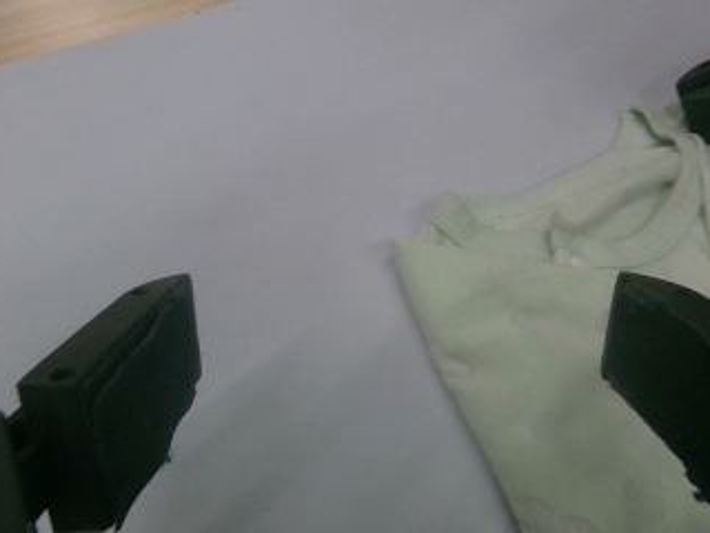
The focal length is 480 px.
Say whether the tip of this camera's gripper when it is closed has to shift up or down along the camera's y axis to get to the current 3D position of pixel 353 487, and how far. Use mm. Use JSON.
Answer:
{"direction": "down", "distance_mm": 44}

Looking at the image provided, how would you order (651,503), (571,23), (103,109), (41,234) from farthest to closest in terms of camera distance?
(571,23)
(103,109)
(41,234)
(651,503)

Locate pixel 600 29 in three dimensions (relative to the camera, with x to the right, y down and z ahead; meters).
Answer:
(0.124, -0.119, 0.242)

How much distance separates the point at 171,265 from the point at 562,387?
113 millimetres

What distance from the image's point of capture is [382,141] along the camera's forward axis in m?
0.18

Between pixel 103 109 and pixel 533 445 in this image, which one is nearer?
pixel 533 445

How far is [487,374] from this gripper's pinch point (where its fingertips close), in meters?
0.03

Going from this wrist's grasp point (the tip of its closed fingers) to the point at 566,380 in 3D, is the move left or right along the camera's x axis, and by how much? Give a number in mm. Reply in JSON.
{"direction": "right", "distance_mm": 44}

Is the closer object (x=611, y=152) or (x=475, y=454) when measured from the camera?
(x=475, y=454)

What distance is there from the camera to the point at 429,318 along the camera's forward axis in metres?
0.13

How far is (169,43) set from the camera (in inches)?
8.25

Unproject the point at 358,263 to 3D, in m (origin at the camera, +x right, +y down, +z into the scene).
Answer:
(0.001, -0.001, 0.149)

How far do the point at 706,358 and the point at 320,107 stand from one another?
15.7 cm

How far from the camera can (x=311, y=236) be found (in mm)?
154

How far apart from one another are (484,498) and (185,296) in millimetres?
83

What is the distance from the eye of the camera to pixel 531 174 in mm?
178

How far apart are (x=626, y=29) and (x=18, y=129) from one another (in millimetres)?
279

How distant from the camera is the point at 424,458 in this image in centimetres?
11.7

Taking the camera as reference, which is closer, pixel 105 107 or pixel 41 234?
pixel 41 234

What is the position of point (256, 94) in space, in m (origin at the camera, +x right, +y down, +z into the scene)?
(-0.040, -0.069, 0.193)

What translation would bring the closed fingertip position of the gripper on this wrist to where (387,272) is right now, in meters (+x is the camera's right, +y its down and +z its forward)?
(0.001, -0.006, 0.034)

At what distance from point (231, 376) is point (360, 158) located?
91mm

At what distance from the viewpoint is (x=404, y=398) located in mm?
126

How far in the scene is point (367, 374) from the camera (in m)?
0.13

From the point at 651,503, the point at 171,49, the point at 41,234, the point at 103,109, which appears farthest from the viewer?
the point at 171,49

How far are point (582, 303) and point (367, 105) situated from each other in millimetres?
113

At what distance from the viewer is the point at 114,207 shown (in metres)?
0.15
